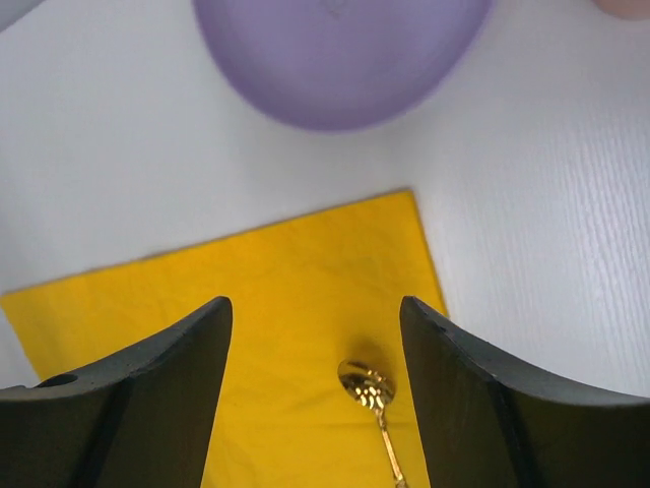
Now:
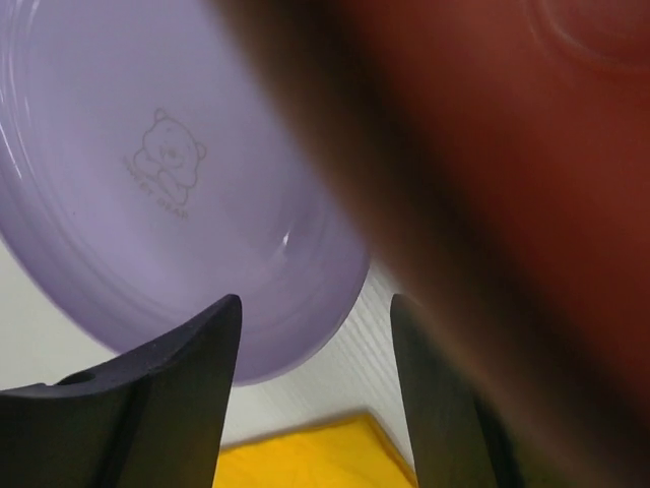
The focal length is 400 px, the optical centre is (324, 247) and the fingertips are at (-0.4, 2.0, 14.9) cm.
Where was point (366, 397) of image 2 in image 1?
[410, 174]
